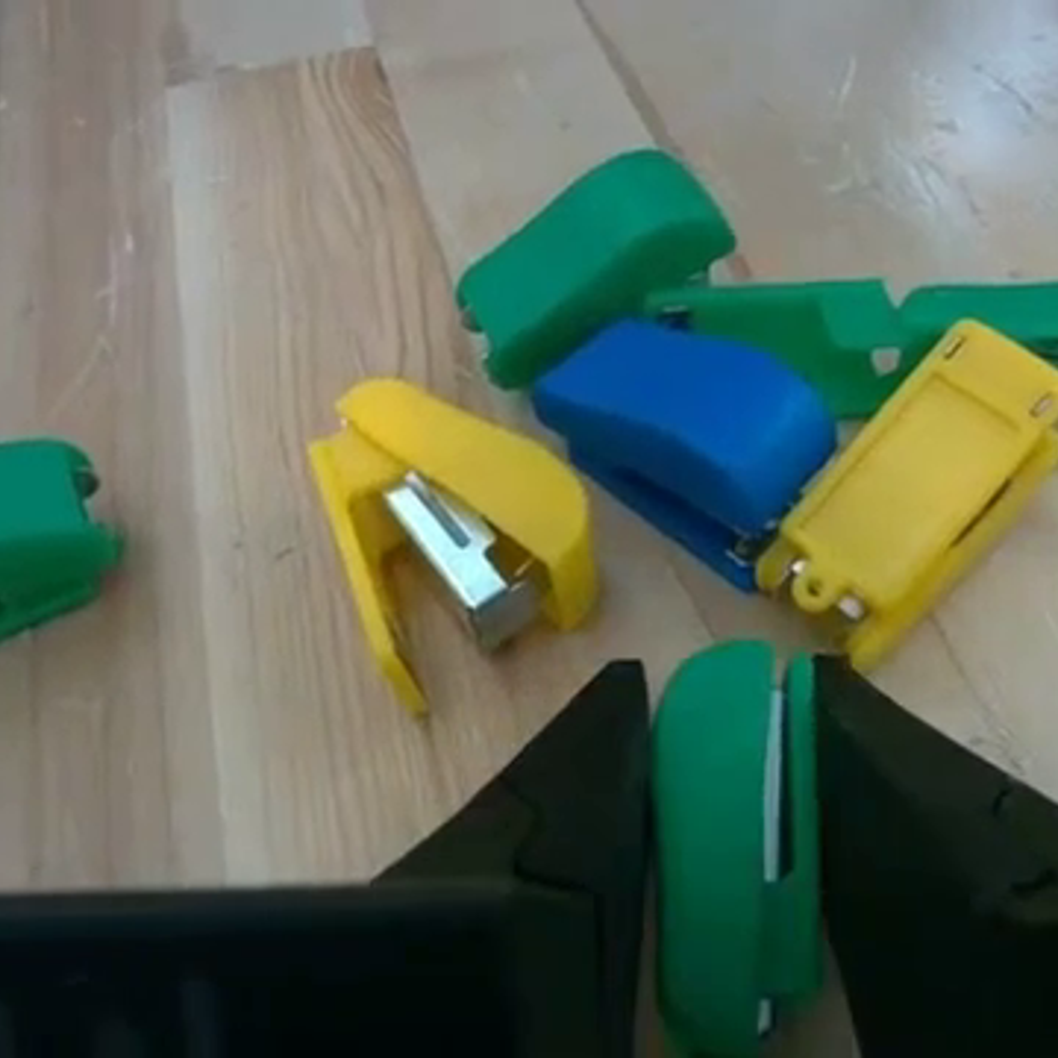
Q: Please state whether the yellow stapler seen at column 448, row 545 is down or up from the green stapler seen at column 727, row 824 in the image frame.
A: Up.
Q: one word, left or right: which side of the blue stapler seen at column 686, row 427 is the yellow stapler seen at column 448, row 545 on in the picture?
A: Left.
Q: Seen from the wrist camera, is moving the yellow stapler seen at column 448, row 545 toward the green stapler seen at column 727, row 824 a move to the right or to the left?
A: Right.
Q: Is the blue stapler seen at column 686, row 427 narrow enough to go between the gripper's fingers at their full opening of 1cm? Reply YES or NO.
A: NO.
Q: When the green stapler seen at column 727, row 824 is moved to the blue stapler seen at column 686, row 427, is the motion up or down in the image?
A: Up.
